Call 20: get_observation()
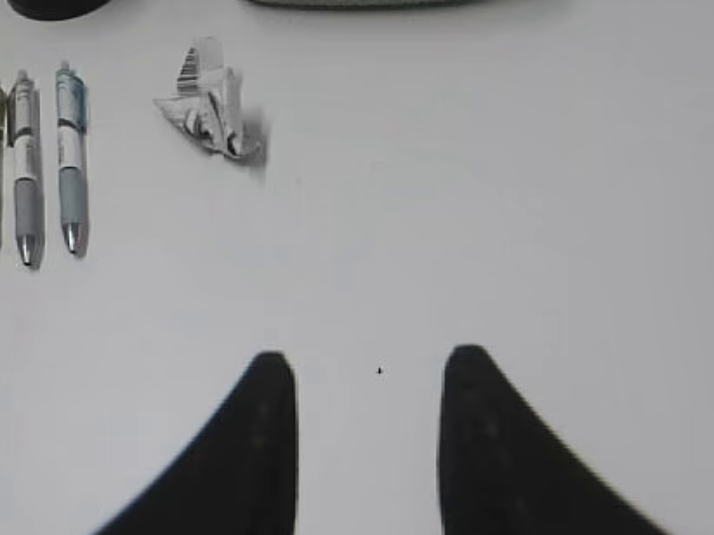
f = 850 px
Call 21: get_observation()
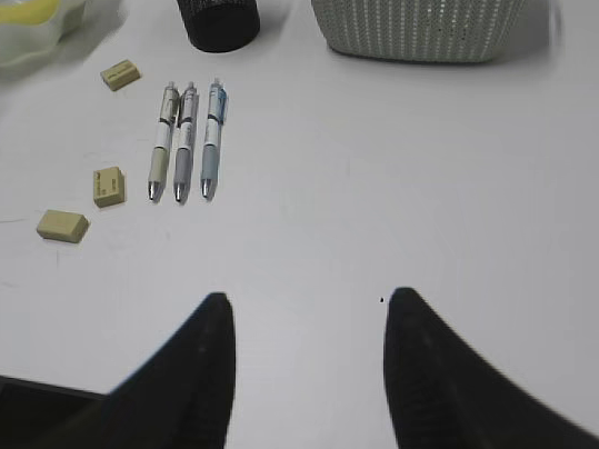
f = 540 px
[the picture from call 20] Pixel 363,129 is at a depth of 45.8 centimetres.
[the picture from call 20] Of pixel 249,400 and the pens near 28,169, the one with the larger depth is the pens near 28,169.
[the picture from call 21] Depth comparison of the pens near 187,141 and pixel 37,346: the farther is the pens near 187,141.
